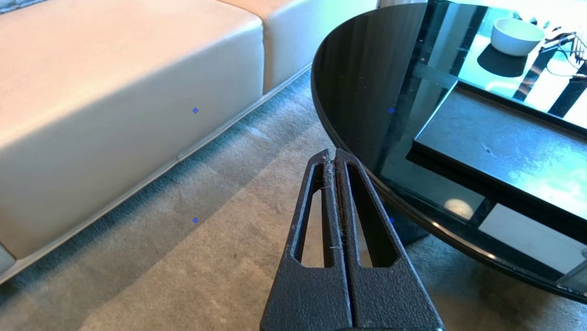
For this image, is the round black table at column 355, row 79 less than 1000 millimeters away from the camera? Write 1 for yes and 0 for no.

1

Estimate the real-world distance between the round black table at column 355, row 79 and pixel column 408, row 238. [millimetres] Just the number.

460

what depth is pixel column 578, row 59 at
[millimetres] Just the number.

834

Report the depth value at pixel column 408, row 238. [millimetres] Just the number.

914

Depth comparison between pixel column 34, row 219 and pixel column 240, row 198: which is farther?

pixel column 240, row 198

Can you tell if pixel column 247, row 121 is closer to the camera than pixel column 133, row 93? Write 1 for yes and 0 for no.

0

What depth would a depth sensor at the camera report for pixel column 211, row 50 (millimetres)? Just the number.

857

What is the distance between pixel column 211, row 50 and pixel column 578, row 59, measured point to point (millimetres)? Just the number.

897

